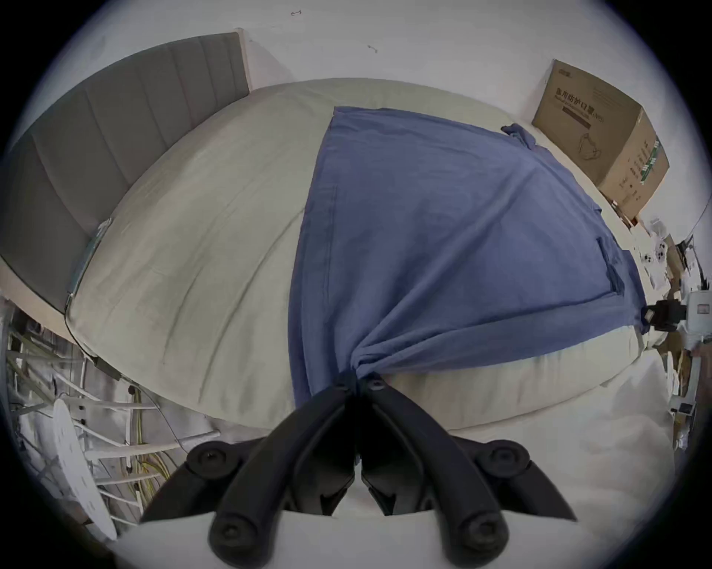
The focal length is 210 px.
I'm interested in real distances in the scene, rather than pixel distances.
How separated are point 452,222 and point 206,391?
0.793ft

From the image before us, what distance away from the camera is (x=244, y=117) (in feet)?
1.178

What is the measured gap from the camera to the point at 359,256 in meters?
0.157

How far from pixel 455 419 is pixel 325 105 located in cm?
58.0

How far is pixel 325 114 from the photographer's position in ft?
1.074

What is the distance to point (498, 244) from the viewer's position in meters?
0.170

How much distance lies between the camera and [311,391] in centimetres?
11.3

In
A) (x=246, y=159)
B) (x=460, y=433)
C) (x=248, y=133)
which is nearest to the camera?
(x=460, y=433)

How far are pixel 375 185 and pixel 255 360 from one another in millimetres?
192

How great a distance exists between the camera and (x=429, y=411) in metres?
0.112

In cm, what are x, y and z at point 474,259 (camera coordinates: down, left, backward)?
(-2.2, -10.1, -16.1)

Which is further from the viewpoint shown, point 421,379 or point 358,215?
point 358,215

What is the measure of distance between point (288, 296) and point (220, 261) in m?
0.075

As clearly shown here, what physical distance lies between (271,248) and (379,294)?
0.094 meters

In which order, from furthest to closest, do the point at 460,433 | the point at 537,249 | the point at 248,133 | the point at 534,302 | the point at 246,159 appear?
the point at 248,133
the point at 246,159
the point at 537,249
the point at 534,302
the point at 460,433

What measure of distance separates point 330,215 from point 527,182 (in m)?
0.333

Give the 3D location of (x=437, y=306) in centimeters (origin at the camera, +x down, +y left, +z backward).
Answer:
(1.5, -5.8, -14.2)

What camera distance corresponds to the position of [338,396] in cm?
8.3

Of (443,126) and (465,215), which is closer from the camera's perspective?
(465,215)

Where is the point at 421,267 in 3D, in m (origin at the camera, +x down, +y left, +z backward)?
(-0.014, -0.049, -0.154)

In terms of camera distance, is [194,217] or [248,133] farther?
[248,133]

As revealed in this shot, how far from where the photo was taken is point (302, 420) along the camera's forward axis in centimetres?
6.6

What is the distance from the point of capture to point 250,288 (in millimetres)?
143
